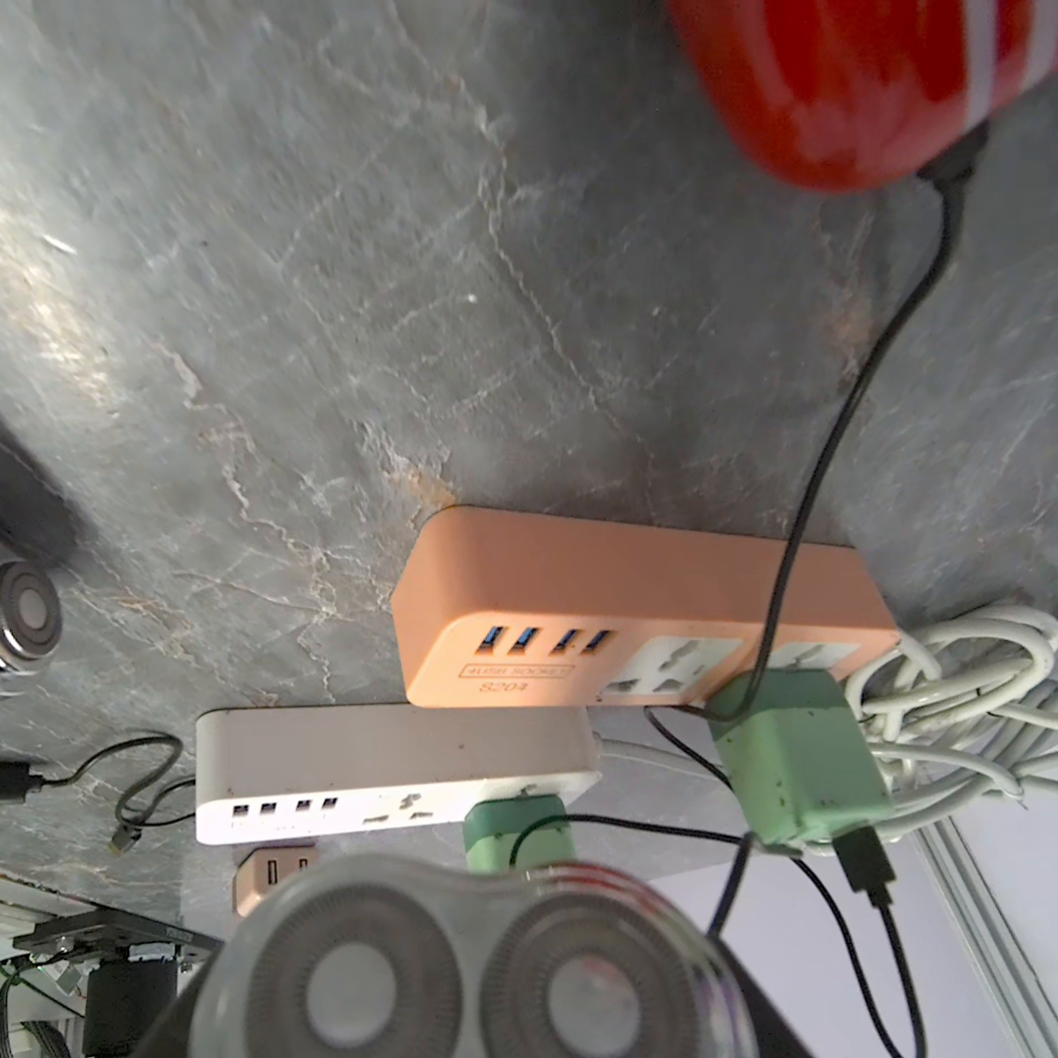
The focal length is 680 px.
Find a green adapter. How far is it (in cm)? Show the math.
Pixel: (797, 757)
Edge pixels: (733, 786), (860, 730)
Size in the image = √((860 − 733)² + (786 − 730)²) = 139 px
Actual size ≈ 4.4 cm
Distance = focal length × actual size / size in the image = 680 × 4.4 / 139 = 21.5 cm
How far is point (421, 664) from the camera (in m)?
0.18
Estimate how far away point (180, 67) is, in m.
0.09
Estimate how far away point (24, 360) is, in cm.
12.2
